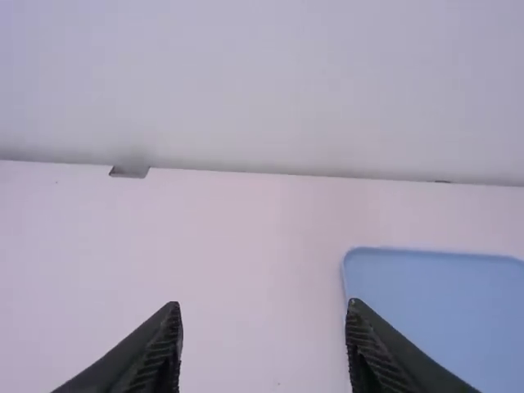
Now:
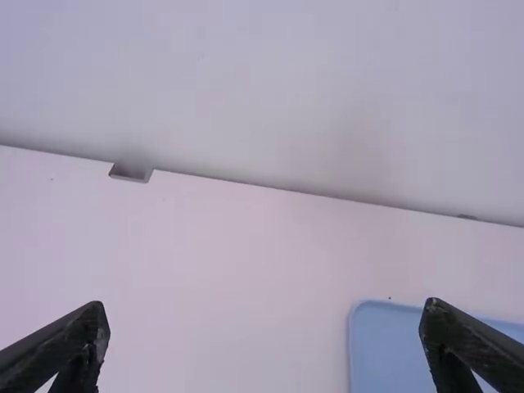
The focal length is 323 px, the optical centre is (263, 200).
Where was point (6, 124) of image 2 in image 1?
[15, 140]
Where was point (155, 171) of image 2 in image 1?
[151, 169]
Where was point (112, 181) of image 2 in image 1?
[112, 178]
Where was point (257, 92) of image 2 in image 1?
[235, 78]
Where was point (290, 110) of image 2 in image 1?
[265, 92]
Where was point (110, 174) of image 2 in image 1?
[110, 174]
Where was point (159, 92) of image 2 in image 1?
[151, 91]
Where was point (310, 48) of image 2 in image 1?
[274, 33]
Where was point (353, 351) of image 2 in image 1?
[349, 290]
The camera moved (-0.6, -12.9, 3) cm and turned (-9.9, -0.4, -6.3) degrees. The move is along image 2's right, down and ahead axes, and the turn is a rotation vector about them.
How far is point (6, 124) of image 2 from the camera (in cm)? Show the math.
In image 1: (15, 140)
Lens distortion: small
With the camera's turn undone = (15, 140) rotated by (9.9, 0.4, 6.3) degrees = (16, 51)
Disparity in y = 51 − 124 = -73 px
Pixels from centre = 51 − 200 = -149 px
Depth = (focal length × move down − pixels from centre × move ahead) ÷ disparity = (323 × (-12.9) − (-149) × 3) ÷ (-73) = (-4166.7 − (-447)) ÷ (-73) = -3719.7 ÷ (-73) = 51.0 cm
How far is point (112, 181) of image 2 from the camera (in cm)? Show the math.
In image 1: (112, 178)
Lens distortion: small
With the camera's turn undone = (112, 178) rotated by (9.9, 0.4, 6.3) degrees = (117, 104)
Disparity in y = 104 − 181 = -77 px
Pixels from centre = 104 − 200 = -96 px
Depth = (focal length × move down − pixels from centre × move ahead) ÷ disparity = (323 × (-12.9) − (-96) × 3) ÷ (-77) = (-4166.7 − (-288)) ÷ (-77) = -3878.7 ÷ (-77) = 50.4 cm
